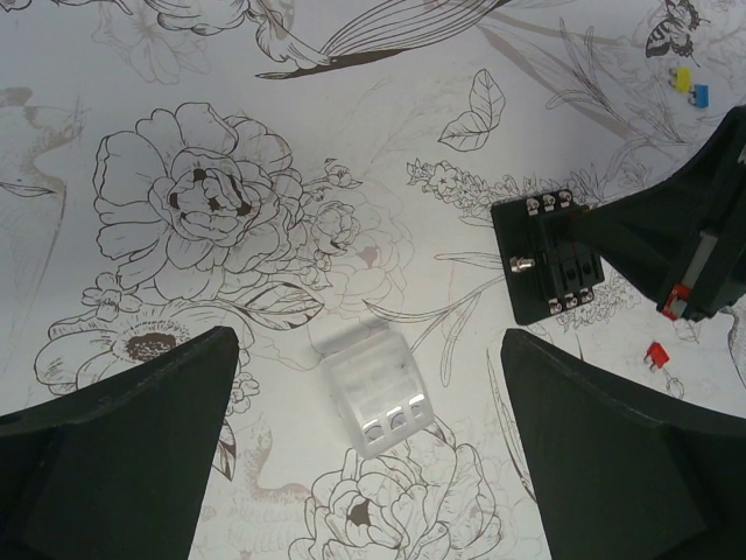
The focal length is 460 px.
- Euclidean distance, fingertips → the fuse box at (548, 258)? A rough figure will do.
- 8 in.
